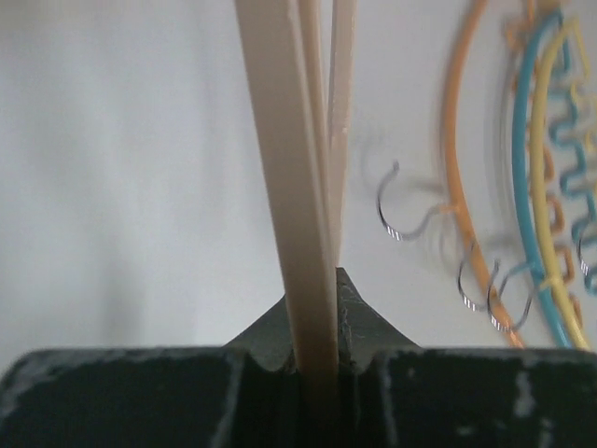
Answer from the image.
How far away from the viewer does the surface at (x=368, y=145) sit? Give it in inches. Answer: 12.2
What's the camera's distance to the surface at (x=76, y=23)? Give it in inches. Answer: 10.4
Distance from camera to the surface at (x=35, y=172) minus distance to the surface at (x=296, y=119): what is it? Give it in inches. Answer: 7.7
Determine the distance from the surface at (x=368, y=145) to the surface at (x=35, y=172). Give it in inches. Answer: 8.8
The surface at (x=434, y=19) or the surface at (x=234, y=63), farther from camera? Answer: surface at (x=434, y=19)
